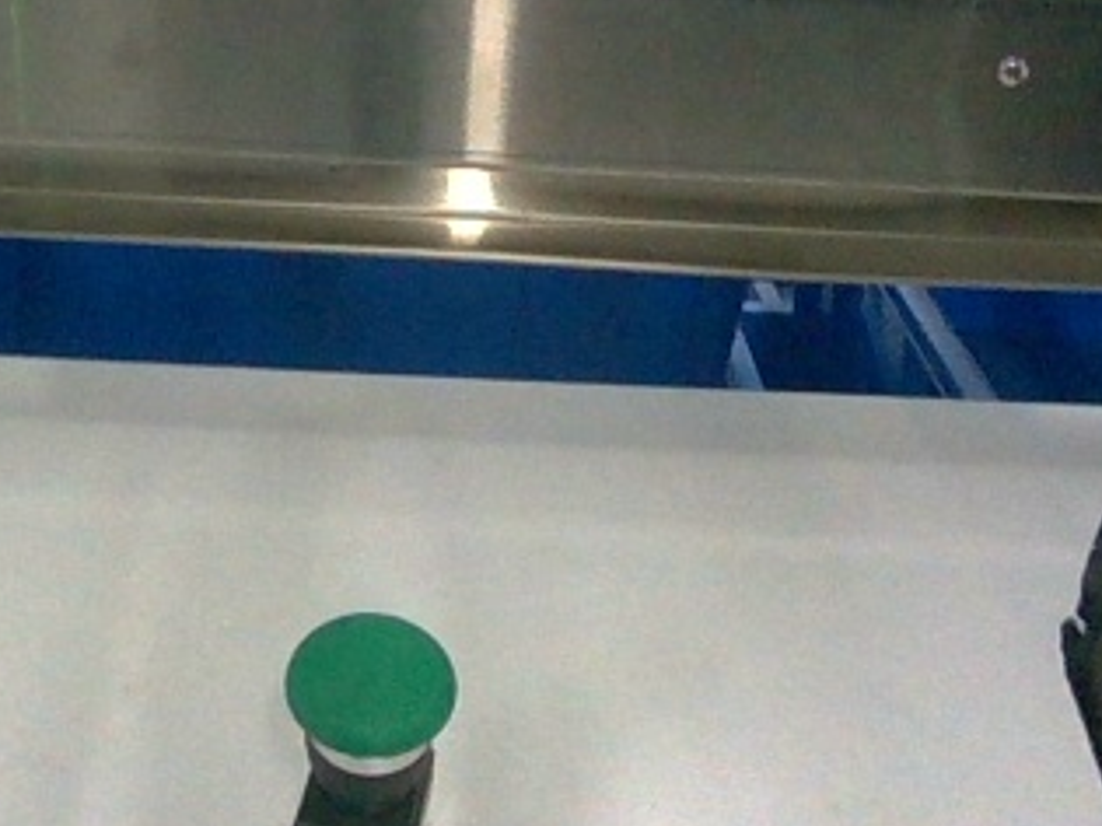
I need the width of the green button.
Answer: roughly 38 mm
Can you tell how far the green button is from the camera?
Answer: roughly 308 mm
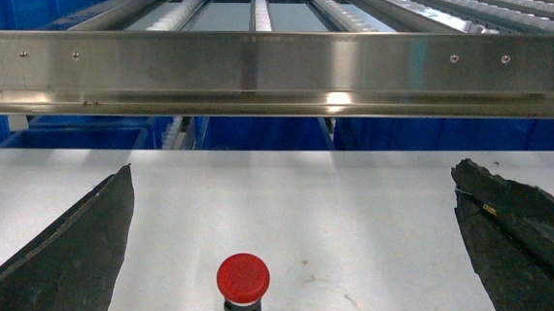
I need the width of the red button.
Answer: roughly 37 mm
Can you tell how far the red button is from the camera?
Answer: roughly 283 mm
